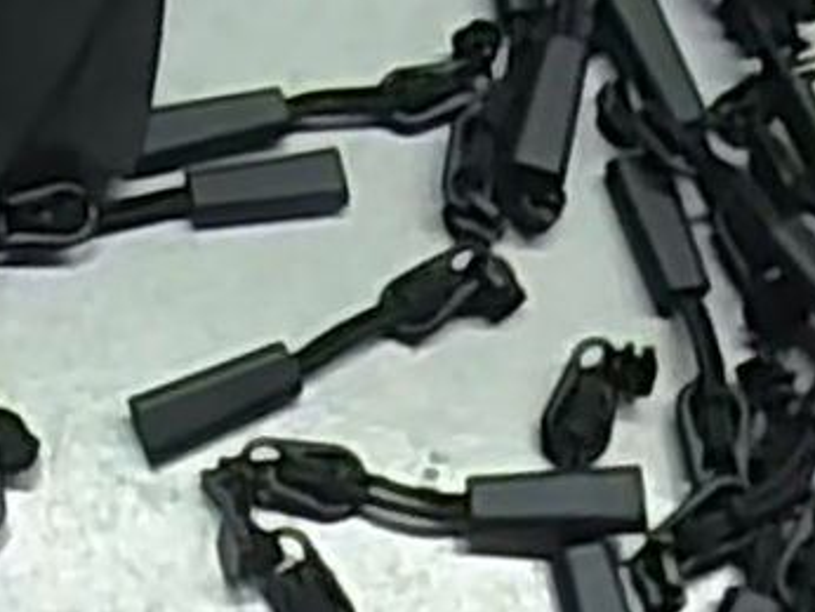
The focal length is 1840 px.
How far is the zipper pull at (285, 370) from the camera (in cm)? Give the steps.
Endpoints: (133, 430), (511, 269)
Physical size ≈ 5.8 cm
Apparent size = √((511 − 133)² + (430 − 269)²) = 411 px
Depth = focal length × physical size ÷ apparent size = 1840 × 5.8 ÷ 411 = 26.0 cm
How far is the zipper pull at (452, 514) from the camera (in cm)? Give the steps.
Endpoints: (203, 480), (646, 514)
Physical size ≈ 6.0 cm
Apparent size = √((646 − 203)² + (514 − 480)²) = 444 px
Depth = focal length × physical size ÷ apparent size = 1840 × 6.0 ÷ 444 = 24.9 cm
